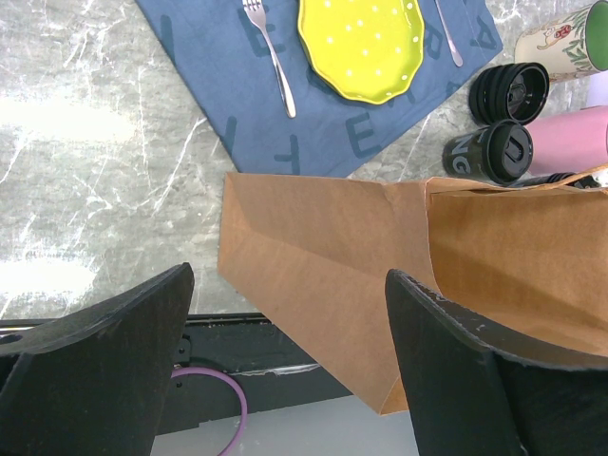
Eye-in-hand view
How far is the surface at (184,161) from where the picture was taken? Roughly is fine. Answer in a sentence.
The surface at (184,161) is at a depth of 42 centimeters.
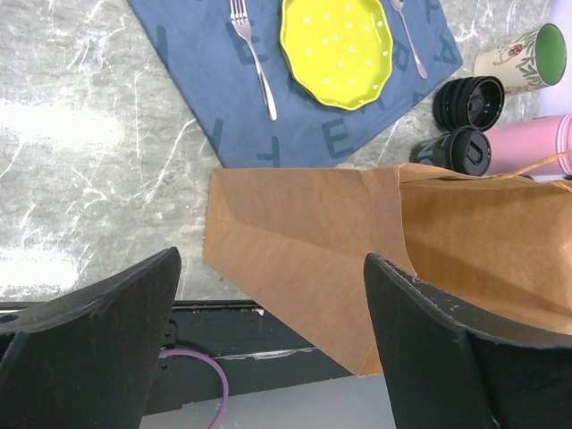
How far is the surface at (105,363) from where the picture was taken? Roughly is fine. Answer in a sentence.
The surface at (105,363) is at a depth of 9 centimeters.
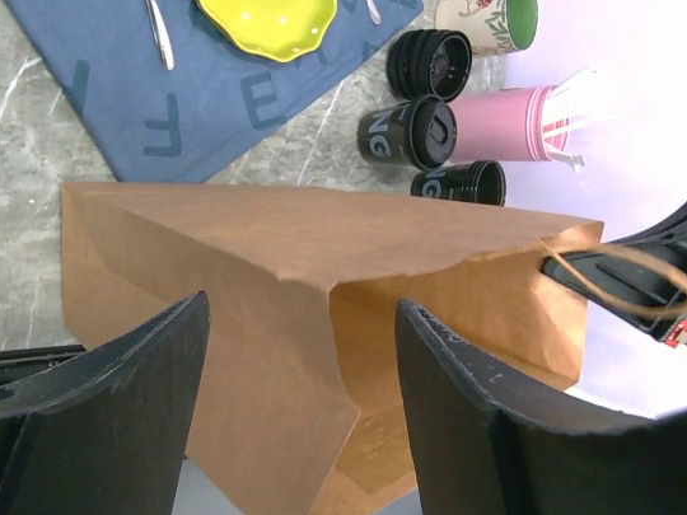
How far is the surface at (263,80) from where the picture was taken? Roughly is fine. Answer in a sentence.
The surface at (263,80) is at a depth of 51 centimeters.
